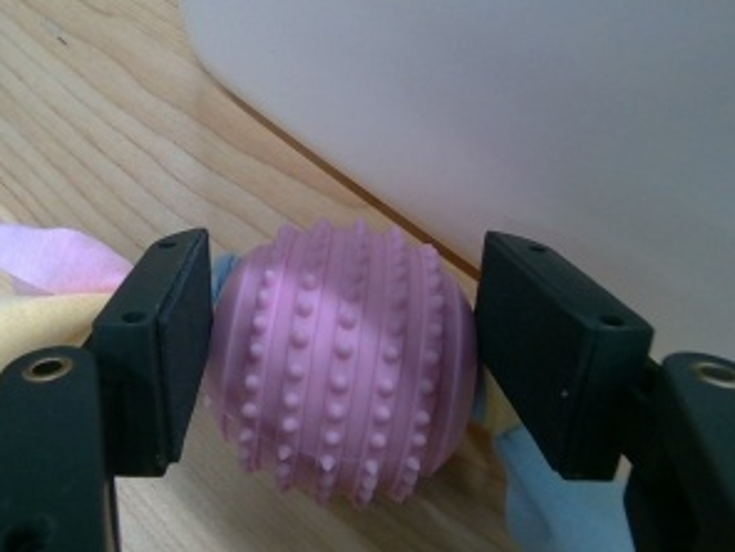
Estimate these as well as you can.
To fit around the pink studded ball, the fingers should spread 2 inches.
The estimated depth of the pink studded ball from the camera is 4 inches.
